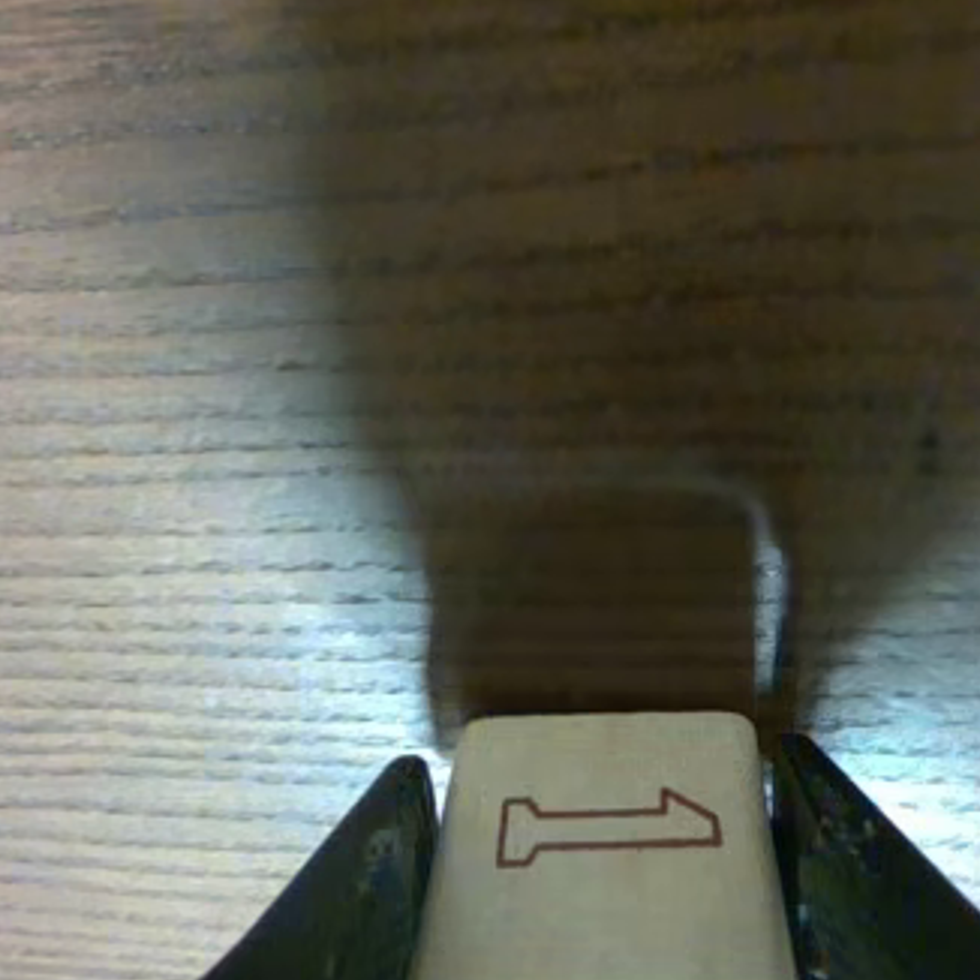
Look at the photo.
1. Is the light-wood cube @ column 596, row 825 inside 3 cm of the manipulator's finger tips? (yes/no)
Yes.
